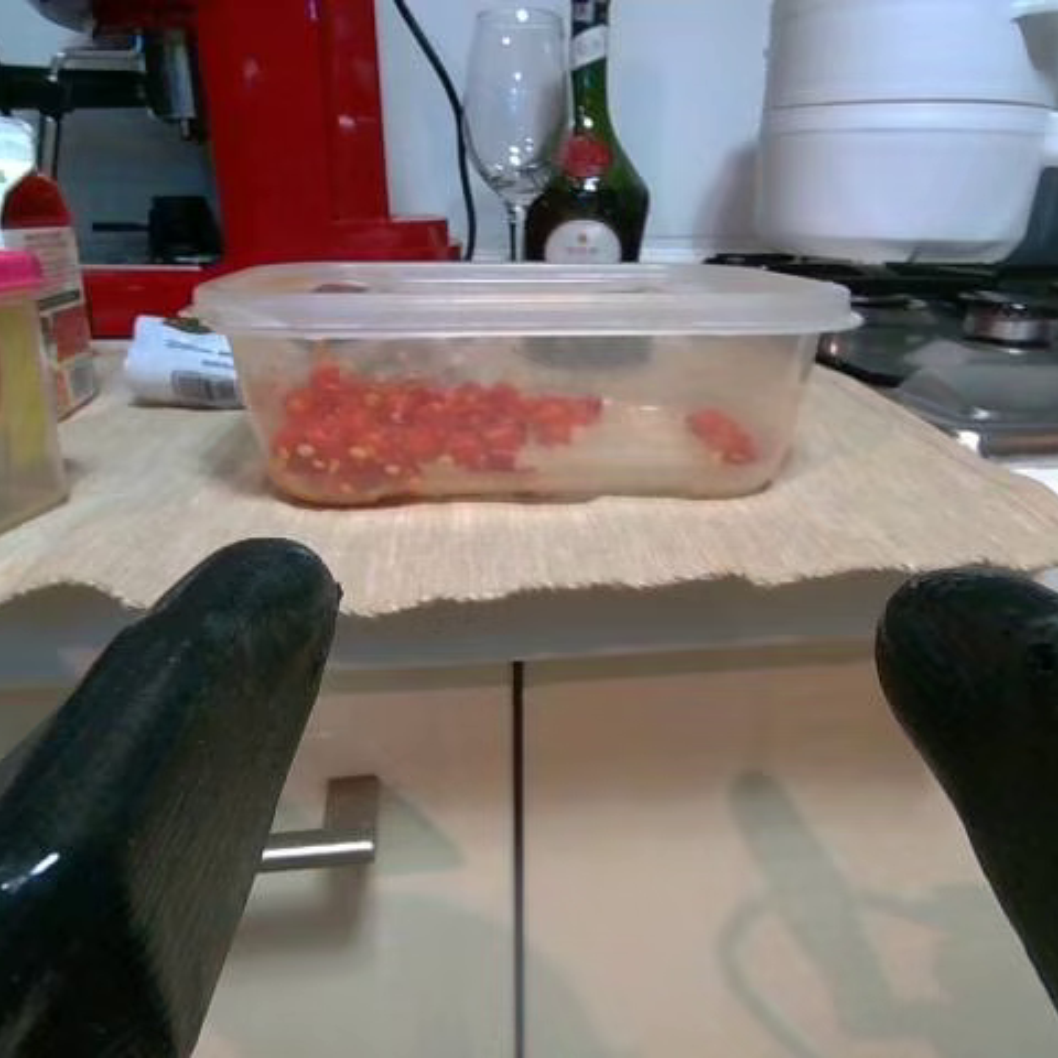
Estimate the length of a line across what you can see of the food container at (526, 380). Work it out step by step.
True span ≈ 15.5 cm
Endpoints: (240, 385), (802, 377)
Span in pixels = √((802 − 240)² + (385 − 377)²) = 562 px
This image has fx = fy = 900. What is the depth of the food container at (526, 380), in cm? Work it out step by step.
Distance from the camera = focal length × true span / span in pixels = 900 × 15.5 / 562 = 24.8 cm
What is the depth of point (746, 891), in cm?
31.2
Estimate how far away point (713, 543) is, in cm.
23.2
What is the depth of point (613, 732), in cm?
27.9
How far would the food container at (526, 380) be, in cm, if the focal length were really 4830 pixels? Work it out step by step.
Distance from the camera = focal length × true span / span in pixels = 4830 × 15.5 / 562 = 133.2 cm
